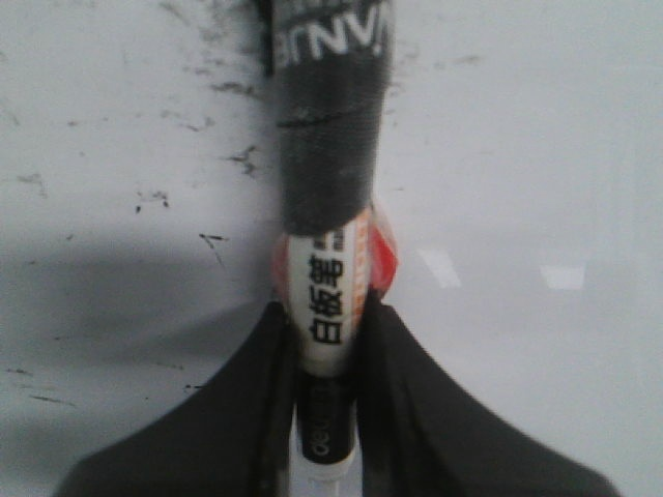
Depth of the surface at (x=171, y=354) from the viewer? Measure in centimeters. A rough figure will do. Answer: 15 centimeters.
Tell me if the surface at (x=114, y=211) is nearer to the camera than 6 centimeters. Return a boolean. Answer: False
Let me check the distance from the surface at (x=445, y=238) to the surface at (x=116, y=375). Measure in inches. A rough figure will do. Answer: 4 inches.
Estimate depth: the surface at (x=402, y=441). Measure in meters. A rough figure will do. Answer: 0.07 meters.
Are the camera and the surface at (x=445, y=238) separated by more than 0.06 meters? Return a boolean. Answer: True
